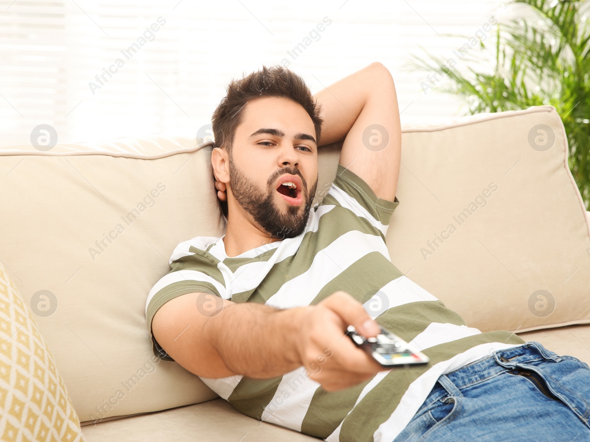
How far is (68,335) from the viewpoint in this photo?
920mm

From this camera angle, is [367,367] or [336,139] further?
[336,139]

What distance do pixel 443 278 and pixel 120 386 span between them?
83cm

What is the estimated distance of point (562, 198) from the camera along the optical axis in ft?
4.49

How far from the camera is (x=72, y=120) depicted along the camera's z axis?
7.17 ft

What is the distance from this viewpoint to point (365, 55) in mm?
2427

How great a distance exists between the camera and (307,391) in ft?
2.79

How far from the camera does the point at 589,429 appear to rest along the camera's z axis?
2.42ft

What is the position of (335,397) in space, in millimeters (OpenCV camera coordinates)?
(73, 318, 835)

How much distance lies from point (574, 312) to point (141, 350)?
1.18 meters

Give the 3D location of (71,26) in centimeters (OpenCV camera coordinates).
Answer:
(-104, -90, 214)

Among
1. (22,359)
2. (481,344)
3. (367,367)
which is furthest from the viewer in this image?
(481,344)

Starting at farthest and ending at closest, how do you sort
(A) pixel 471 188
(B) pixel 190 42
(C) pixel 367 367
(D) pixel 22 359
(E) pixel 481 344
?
1. (B) pixel 190 42
2. (A) pixel 471 188
3. (E) pixel 481 344
4. (D) pixel 22 359
5. (C) pixel 367 367

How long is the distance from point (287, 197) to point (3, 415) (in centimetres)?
67

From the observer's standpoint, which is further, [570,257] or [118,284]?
[570,257]

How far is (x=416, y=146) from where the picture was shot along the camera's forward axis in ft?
4.36

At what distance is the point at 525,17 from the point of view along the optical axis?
8.67 feet

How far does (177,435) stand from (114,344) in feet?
0.73

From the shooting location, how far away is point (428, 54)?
2.26m

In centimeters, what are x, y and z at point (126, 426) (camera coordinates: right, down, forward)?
(-34, 41, 92)

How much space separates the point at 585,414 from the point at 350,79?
98 cm

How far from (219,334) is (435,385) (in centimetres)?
39

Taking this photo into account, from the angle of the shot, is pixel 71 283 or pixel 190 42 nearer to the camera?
pixel 71 283
